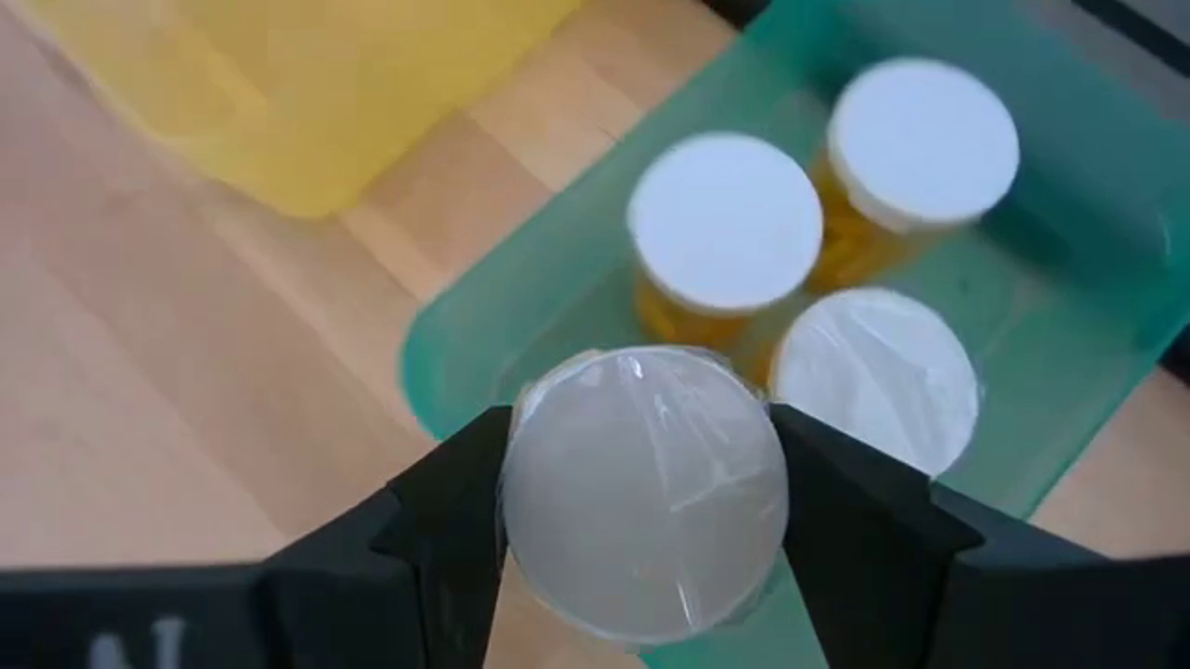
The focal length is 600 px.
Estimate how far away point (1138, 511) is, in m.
0.19
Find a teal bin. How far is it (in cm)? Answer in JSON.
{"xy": [1055, 285], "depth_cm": 20.7}
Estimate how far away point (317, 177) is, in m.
0.21
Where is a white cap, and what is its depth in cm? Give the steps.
Position in the image: (726, 210)
Opposite edges: (642, 264), (810, 180)
Span in pixels = √((810 - 642)² + (264 - 180)²) = 188 px
Physical span ≈ 4.6 cm
Distance = focal length × physical span / span in pixels = 600 × 4.6 / 188 = 14.7 cm
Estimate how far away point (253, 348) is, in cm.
20.2
